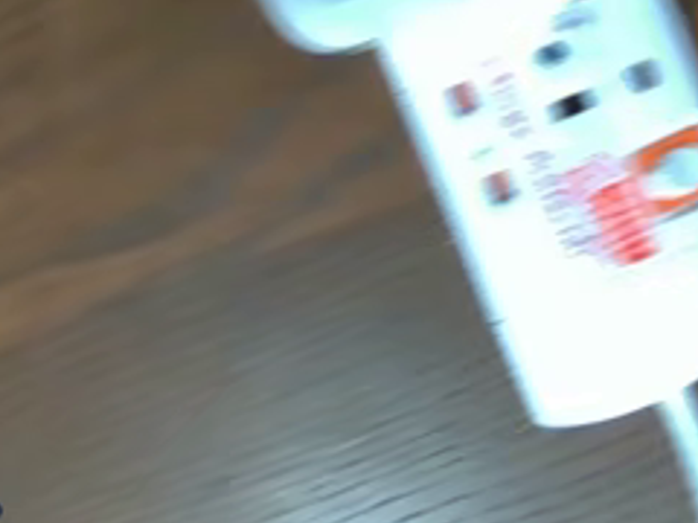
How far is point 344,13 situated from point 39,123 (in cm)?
11.3

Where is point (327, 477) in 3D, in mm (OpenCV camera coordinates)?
(-5, 57, 262)

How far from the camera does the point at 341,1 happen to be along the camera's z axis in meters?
0.182

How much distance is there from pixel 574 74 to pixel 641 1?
0.075ft

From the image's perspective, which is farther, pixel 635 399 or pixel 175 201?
pixel 175 201

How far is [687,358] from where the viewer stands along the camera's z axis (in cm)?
21.4

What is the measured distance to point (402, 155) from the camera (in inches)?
9.58

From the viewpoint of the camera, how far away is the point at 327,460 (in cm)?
26.1

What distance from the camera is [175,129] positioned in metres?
0.252

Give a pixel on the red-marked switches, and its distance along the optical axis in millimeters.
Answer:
(667, 181), 209 millimeters

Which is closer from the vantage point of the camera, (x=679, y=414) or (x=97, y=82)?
(x=679, y=414)

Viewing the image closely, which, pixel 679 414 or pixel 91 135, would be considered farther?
pixel 91 135

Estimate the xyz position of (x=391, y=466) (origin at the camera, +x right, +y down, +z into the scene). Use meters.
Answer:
(0.012, 0.054, 0.258)

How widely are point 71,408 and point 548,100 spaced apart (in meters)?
0.156

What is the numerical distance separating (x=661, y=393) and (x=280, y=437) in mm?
102

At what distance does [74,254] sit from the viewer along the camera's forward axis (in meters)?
0.263

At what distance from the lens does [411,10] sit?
0.604 feet

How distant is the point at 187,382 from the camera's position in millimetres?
264
